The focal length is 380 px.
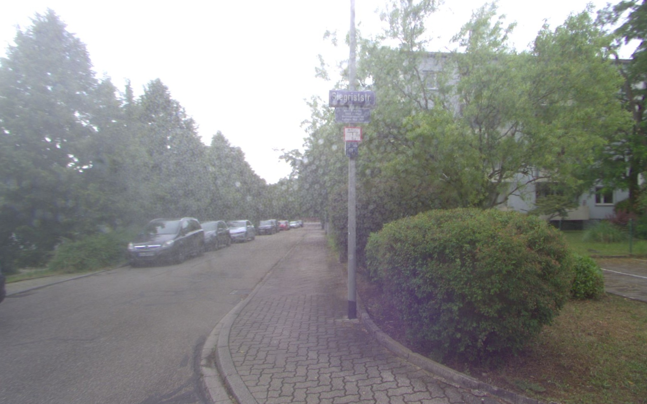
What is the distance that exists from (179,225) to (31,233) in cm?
608

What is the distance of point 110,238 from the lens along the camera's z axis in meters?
14.4

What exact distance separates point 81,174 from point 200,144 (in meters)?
10.9

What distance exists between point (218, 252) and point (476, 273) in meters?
15.8

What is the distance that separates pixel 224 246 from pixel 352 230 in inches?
654

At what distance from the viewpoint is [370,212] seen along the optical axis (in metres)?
6.28

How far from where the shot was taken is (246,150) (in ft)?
186

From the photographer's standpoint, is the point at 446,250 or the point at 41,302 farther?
the point at 41,302

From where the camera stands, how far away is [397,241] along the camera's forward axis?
3.99 metres

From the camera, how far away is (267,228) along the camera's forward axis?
38352 mm

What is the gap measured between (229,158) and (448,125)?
36.7 metres

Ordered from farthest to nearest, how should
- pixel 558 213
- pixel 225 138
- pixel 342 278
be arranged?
1. pixel 225 138
2. pixel 558 213
3. pixel 342 278

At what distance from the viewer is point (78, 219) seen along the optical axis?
1516 cm

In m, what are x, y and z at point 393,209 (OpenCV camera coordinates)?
(1.13, 0.11, 6.14)

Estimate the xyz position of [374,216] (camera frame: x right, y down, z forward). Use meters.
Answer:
(0.84, 0.23, 6.24)

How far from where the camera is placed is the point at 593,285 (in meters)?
6.11

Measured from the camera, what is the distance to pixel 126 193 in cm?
1743

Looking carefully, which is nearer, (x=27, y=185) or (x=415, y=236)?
(x=415, y=236)

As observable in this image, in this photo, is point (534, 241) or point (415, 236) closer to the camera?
point (534, 241)

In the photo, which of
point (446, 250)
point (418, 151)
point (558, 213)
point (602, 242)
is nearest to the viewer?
point (446, 250)

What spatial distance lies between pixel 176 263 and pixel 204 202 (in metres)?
13.2

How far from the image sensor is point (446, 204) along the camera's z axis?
21.3ft

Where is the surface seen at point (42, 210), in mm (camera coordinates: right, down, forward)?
(-10884, 336, 15316)
